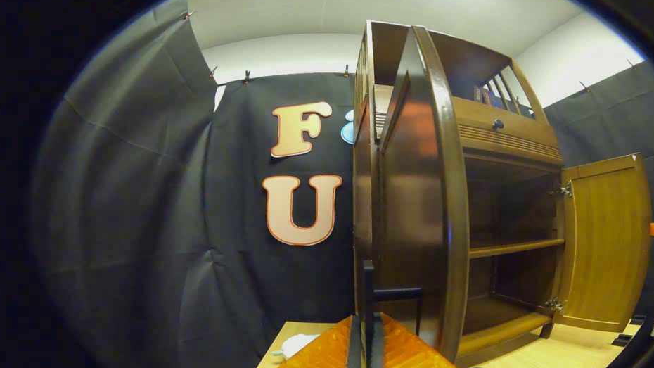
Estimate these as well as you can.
Query: How far does the camera sit from the spot at pixel (392,74)? Tell me briefly.
Result: Close to 82.0 centimetres.
Query: Please verify whether the lens is less than 30 centimetres from the spot at pixel (507,282).
Result: No
Query: I need to know: is the spot at pixel (495,269) over 100 centimetres from the camera?
Result: No
Query: What is the depth value of the spot at pixel (189,164)? Tell me briefly.
Result: The spot at pixel (189,164) sits about 89.2 centimetres away.
Query: does the camera sit more than 210 centimetres from the spot at pixel (288,300)
Result: No
Query: How far does the spot at pixel (242,175) lie from the point of view of this shot? Tell me briefly.
Result: 101.9 centimetres, roughly.
Query: I'm checking: the spot at pixel (344,126) further than 50 centimetres from the camera?
Result: Yes
